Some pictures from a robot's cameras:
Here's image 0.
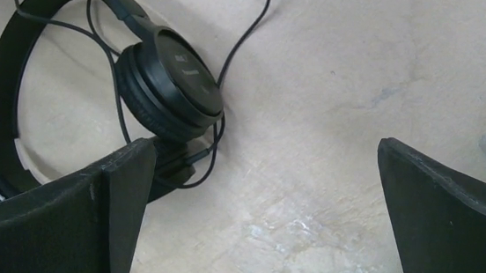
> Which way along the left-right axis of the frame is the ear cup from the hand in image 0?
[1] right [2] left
2
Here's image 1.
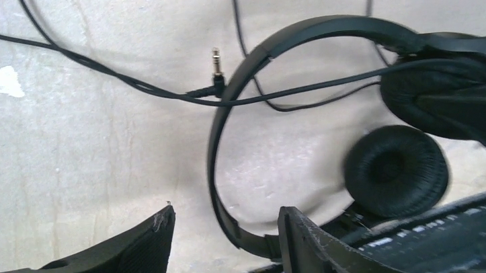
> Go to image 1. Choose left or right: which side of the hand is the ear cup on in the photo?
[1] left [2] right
2
